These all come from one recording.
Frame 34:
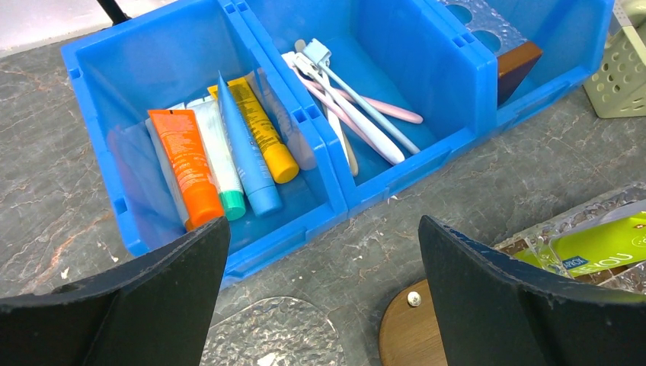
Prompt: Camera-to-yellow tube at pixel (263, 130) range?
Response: Approx. 13.4 in

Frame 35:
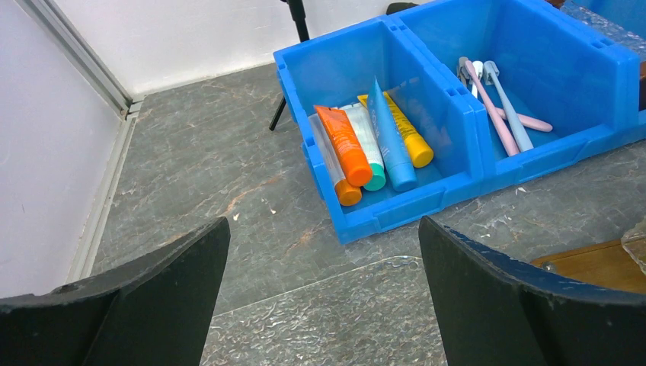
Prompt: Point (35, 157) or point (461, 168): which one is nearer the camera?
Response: Point (461, 168)

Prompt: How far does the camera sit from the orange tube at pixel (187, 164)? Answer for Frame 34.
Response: Approx. 11.7 in

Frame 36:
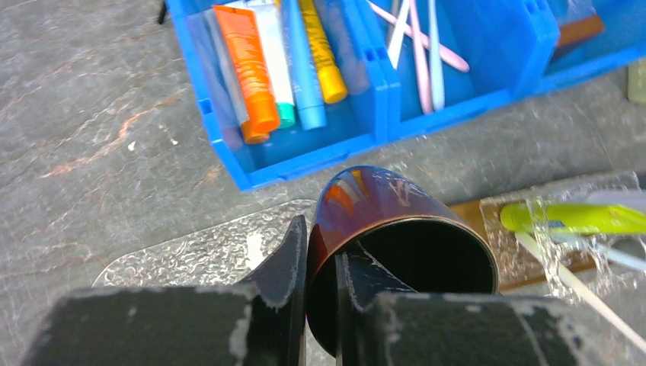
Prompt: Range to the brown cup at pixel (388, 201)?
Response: Approx. 4.6 in

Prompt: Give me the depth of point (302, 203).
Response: Approx. 14.5 in

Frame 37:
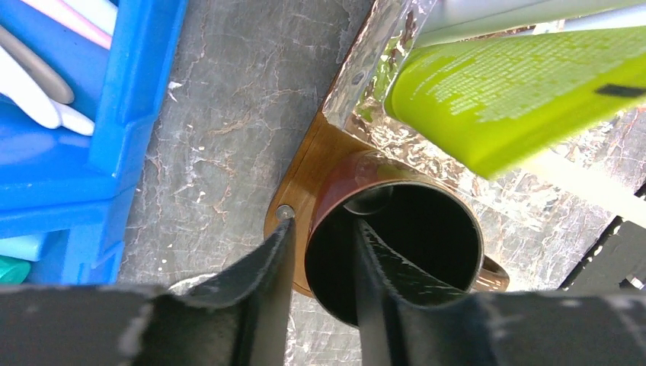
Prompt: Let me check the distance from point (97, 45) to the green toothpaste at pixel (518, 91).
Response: Approx. 8.9 in

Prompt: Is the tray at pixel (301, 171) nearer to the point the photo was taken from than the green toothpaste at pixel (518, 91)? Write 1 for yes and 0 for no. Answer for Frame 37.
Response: 0

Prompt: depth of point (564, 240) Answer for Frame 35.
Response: Approx. 12.7 in

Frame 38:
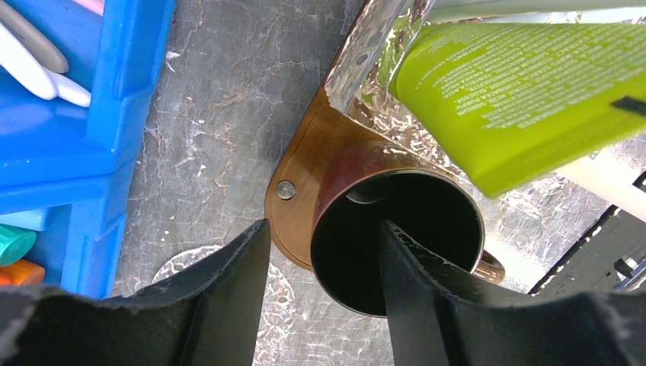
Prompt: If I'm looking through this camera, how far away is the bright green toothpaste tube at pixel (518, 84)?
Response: Approx. 2.5 in

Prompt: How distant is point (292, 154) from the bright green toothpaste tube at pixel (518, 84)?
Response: Approx. 5.8 in

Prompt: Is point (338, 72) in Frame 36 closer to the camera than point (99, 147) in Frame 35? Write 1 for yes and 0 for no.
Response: 1

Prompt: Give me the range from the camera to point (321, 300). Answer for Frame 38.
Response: Approx. 10.8 in

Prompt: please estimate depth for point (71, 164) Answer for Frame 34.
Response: Approx. 14.3 in

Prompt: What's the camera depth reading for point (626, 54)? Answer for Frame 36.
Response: Approx. 13.8 in

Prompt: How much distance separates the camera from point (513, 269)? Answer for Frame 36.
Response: Approx. 13.7 in

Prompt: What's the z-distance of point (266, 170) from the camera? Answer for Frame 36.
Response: Approx. 12.5 in

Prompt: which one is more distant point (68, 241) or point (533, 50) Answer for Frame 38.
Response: Point (68, 241)

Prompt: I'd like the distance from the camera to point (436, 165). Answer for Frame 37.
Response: Approx. 4.7 in

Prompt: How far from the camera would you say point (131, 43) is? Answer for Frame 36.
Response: Approx. 15.0 in

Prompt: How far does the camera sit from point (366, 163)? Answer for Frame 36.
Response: Approx. 15.0 in

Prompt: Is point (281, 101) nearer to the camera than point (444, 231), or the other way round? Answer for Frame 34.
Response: Point (444, 231)

